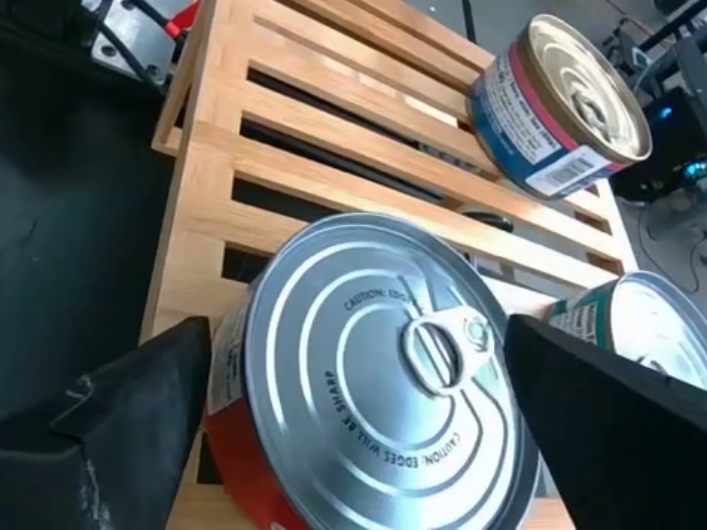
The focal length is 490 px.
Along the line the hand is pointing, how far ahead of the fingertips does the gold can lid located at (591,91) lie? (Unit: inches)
Roughly 6.0 inches
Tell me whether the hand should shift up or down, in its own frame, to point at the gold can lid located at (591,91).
Up
